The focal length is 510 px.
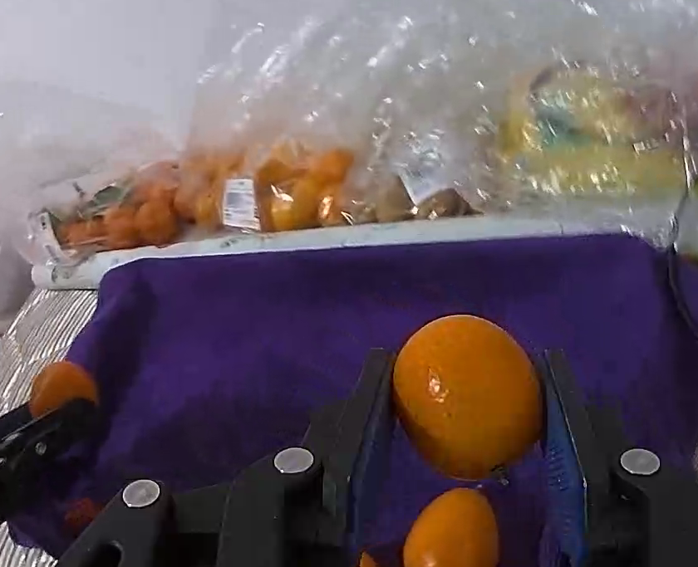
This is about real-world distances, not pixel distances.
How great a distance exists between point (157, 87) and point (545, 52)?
34.9 centimetres

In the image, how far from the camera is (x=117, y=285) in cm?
34.7

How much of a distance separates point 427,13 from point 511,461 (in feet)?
0.944

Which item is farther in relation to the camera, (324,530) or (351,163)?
(351,163)

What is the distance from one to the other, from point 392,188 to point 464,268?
86 mm

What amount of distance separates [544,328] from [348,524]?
17.6 cm

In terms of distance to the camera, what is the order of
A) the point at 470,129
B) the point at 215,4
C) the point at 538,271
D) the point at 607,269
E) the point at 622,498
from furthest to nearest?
1. the point at 215,4
2. the point at 470,129
3. the point at 538,271
4. the point at 607,269
5. the point at 622,498

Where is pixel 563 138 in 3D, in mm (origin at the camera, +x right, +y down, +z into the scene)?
(111, -76, 243)

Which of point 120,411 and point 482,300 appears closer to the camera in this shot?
point 482,300

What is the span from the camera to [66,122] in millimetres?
388

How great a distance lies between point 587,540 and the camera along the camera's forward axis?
63mm

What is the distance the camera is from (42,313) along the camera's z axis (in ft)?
1.503

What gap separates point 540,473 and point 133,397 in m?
0.249

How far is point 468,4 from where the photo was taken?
275 millimetres

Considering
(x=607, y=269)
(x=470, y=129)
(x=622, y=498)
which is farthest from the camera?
(x=470, y=129)

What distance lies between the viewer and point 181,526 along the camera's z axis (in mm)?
75

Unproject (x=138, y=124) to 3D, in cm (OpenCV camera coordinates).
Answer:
(-20.5, -14.0, 43.7)

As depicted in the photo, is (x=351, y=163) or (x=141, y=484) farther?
(x=351, y=163)

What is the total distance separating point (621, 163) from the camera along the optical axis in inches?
8.65

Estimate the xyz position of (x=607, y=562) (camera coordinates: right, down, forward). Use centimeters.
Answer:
(3.6, 4.4, 6.3)

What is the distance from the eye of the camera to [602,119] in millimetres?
230

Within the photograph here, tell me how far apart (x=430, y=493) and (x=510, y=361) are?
112 mm

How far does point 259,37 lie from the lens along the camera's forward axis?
0.343m
